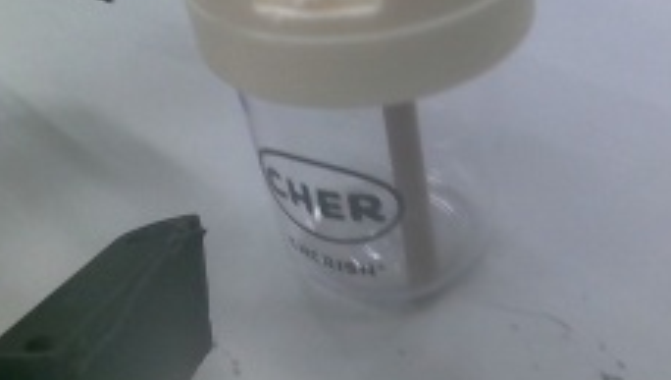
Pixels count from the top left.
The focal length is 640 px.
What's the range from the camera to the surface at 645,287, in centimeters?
roughly 18.9 cm

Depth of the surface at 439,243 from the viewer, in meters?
roughly 0.215 m

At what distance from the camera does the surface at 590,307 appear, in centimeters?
roughly 18.7 cm

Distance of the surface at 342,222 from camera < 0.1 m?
no

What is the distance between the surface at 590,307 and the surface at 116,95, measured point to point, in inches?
roughly 9.1 in

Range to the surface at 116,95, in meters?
roughly 0.311 m

